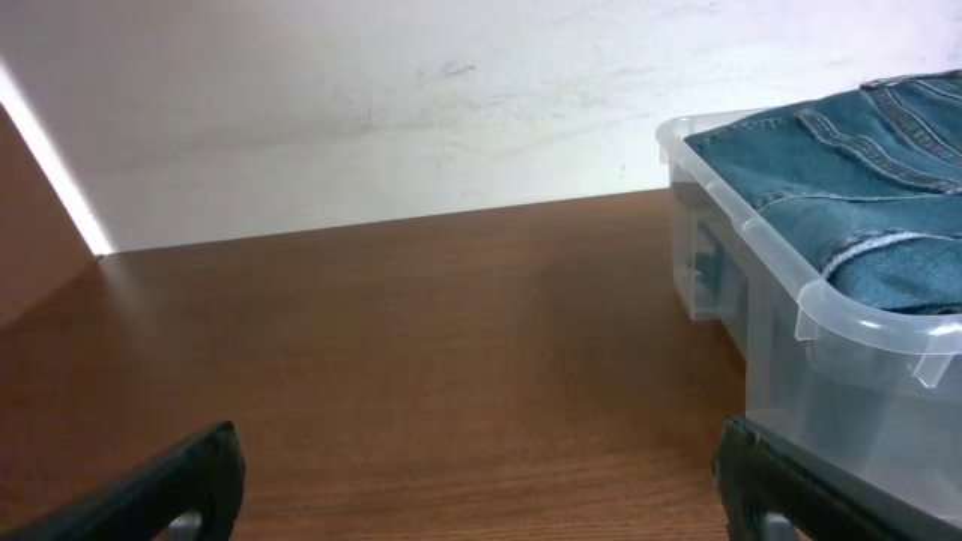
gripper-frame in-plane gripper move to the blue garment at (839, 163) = right by 208 mm and up by 5 mm
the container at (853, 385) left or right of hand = right
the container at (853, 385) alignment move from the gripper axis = right by 145 mm and down by 51 mm
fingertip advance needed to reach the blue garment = 211 mm
